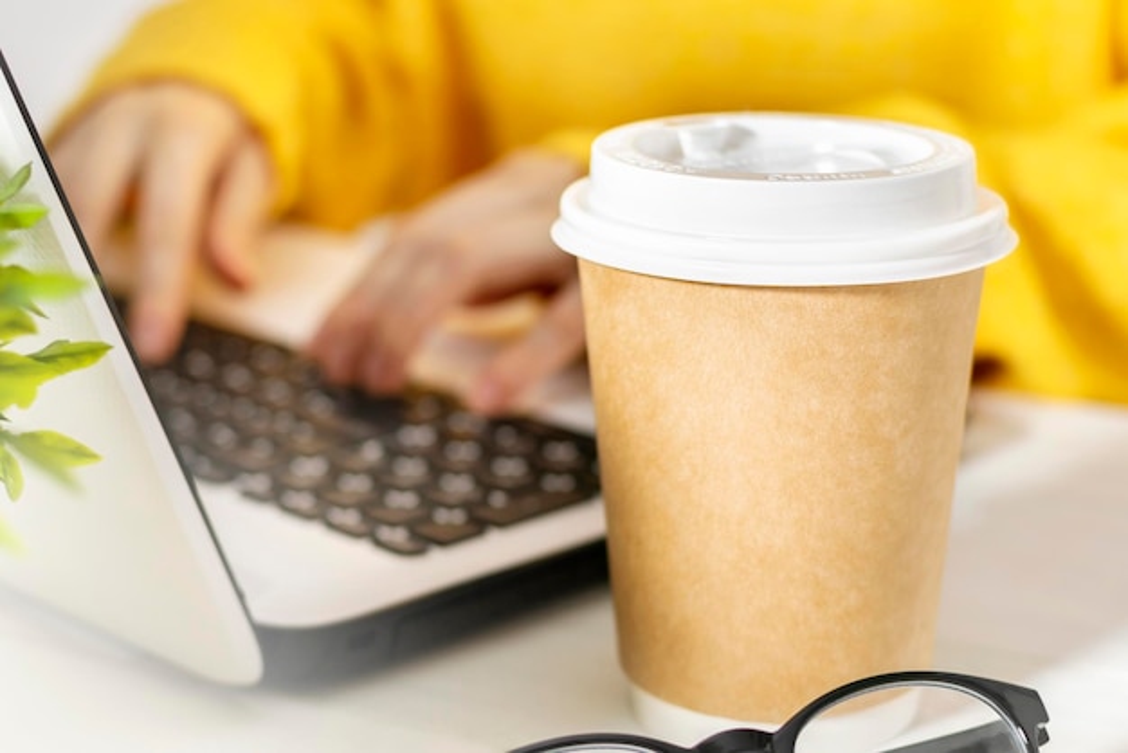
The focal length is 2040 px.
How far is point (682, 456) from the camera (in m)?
0.414
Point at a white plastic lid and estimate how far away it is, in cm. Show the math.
Position in the image: (784, 200)
Edge pixels: (564, 197), (1004, 208)
Span in pixels = √((1004 - 564)² + (208 - 197)²) = 440 px
True span ≈ 8.6 cm
Depth = focal length × true span / span in pixels = 2040 × 8.6 / 440 = 39.9 cm
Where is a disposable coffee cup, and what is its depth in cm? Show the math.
Position in the image: (775, 395)
Edge pixels: (759, 725), (797, 119)
Span in pixels = √((797 - 759)² + (725 - 119)²) = 607 px
True span ≈ 12.2 cm
Depth = focal length × true span / span in pixels = 2040 × 12.2 / 607 = 41.0 cm
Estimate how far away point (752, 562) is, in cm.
41.6
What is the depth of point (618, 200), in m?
0.407
